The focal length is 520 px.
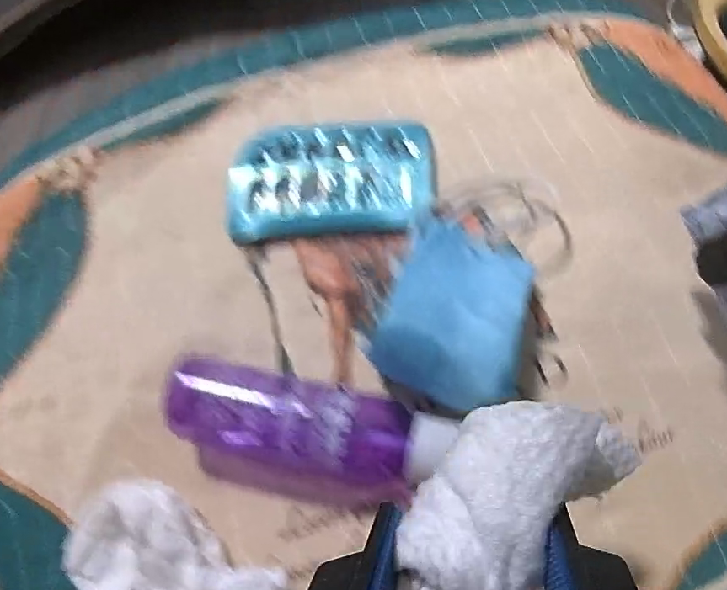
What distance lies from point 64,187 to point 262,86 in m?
0.131

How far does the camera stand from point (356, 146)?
251 millimetres

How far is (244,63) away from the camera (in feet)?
0.973

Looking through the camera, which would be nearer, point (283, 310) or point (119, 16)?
point (283, 310)

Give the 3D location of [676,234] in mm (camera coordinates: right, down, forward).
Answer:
(146, -34, 214)

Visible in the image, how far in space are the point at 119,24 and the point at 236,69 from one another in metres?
0.845

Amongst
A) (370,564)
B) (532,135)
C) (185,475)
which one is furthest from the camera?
(532,135)

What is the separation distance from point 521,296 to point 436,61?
174 millimetres

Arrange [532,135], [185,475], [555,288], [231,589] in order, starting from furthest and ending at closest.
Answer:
1. [532,135]
2. [555,288]
3. [185,475]
4. [231,589]

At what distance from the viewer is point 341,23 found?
30.3cm

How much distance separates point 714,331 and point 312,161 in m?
0.201

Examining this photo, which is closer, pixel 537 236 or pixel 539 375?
pixel 539 375

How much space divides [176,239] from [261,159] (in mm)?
57

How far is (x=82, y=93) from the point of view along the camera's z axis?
762mm

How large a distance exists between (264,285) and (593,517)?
0.165 meters

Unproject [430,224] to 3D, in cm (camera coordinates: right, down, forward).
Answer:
(2.6, -2.9, 20.8)

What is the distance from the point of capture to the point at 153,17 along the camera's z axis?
86.4cm

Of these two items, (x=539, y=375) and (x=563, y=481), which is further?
(x=539, y=375)

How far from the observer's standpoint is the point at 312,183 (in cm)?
24.2

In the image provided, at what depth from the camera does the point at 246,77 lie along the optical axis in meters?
0.291

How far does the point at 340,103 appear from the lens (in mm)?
279

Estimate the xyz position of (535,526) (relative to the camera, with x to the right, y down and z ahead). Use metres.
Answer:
(0.033, 0.046, 0.091)

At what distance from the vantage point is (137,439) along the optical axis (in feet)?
0.644
